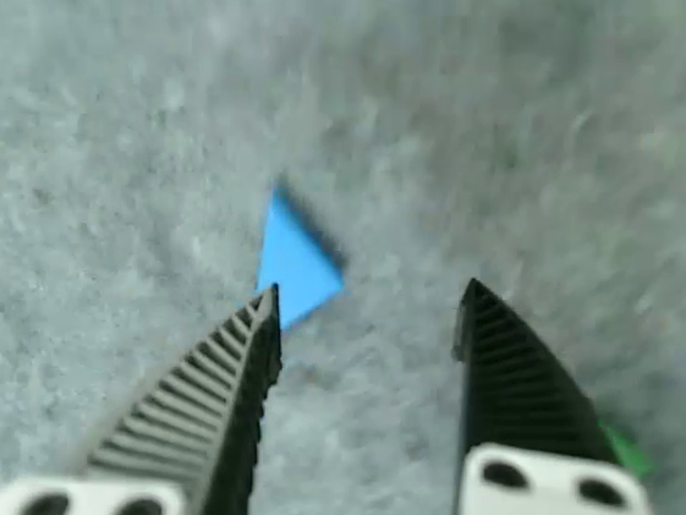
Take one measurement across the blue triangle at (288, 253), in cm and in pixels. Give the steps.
Real size ≈ 1.9 cm
Endpoints: (259, 275), (312, 237)
Size in pixels = sqrt((312 - 259)^2 + (275 - 237)^2) = 65 px
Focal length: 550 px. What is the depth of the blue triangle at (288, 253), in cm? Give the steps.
Distance from the camera = focal length * real size / size in pixels = 550 * 1.9 / 65 = 16.1 cm
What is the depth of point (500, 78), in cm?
14.9
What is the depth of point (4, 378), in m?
0.17
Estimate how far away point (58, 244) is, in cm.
15.9
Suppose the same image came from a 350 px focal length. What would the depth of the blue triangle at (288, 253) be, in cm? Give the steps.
Distance from the camera = focal length * real size / size in pixels = 350 * 1.9 / 65 = 10.2 cm
